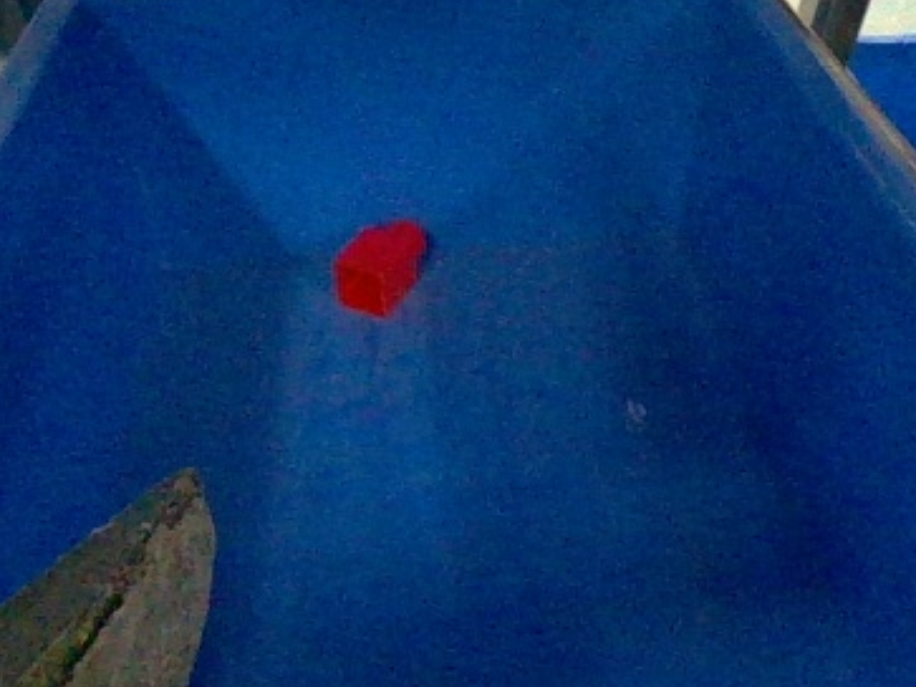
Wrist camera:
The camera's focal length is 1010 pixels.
What up/down adjustment of the end effector, in its own frame, centers it on the blue tub seen at 629,556? A rough figure will do.
Answer: Around 10 in down, I think.
How far to go forward till I'm level with the blue tub seen at 629,556? A rough figure will do.
Answer: That'd be 10 in.
